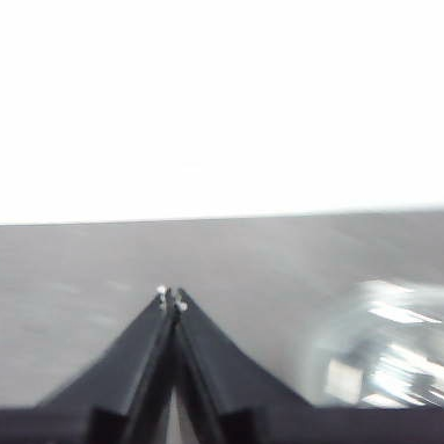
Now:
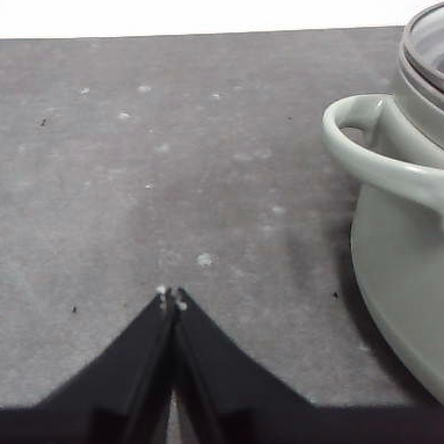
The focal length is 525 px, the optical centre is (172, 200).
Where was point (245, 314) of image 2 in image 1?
out of view
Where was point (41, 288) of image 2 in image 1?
out of view
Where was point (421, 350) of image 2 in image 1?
out of view
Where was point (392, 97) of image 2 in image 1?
hidden
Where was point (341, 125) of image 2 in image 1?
hidden
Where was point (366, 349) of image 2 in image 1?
out of view
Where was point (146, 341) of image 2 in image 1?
on the gripper
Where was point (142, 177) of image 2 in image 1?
hidden
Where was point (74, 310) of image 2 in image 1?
out of view
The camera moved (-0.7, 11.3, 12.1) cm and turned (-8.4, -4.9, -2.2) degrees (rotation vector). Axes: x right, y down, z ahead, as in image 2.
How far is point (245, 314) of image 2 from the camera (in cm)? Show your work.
In image 1: out of view, so can't triangulate
Estimated depth ≈ 28.8 cm
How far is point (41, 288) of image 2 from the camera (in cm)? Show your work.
In image 1: out of view, so can't triangulate
Estimated depth ≈ 31.2 cm
